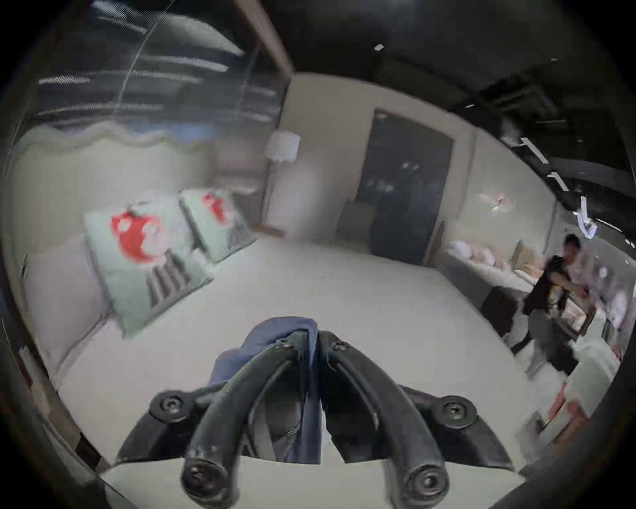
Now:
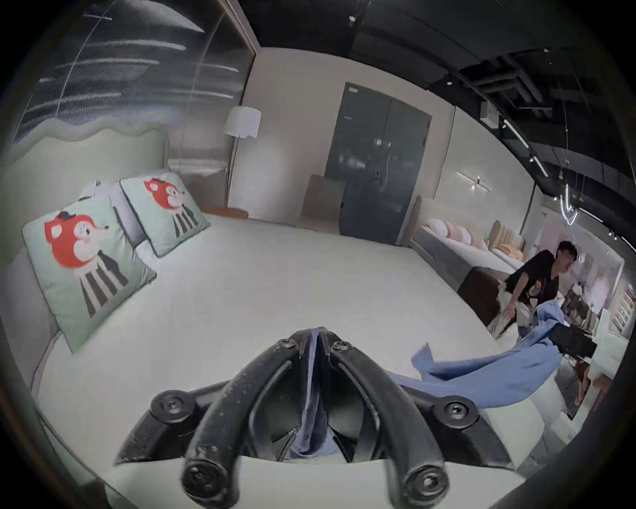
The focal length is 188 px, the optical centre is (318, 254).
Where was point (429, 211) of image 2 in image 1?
[453, 233]
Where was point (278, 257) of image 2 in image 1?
[319, 270]
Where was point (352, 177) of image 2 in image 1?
[382, 201]
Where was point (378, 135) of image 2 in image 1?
[405, 159]
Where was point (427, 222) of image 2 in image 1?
[451, 244]
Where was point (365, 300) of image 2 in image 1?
[394, 308]
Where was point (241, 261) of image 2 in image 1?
[289, 271]
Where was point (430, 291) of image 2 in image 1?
[450, 304]
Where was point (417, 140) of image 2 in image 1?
[441, 163]
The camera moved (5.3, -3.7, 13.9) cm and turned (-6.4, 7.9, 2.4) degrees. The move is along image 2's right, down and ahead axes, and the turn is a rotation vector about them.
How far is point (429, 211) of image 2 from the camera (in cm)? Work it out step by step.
Same point in image 1: (453, 233)
Lens distortion: too large to triangulate
Depth by eye ≈ 259.9 cm
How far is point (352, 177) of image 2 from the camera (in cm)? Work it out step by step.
Same point in image 1: (382, 201)
Lens distortion: small
Corrected for the turn = (382, 201) rotated by (6.4, -7.9, -2.4) degrees = (353, 178)
Parallax in x = 353 - 352 = 1 px, too small to triangulate
Depth by eye ≈ 256.9 cm
